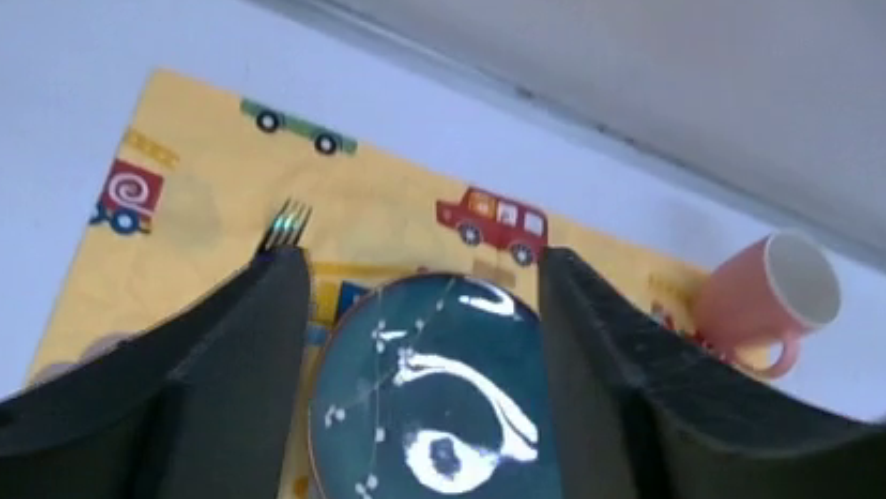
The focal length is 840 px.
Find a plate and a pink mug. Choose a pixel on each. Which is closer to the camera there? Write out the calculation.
Plate: pixel (429, 416), depth: about 55.8 cm
Pink mug: pixel (775, 292), depth: about 62.8 cm
Compare the depths: 55.8 < 62.8
Closer: plate
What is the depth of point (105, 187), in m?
0.536
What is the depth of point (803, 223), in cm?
85.1
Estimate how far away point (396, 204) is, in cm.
63.1
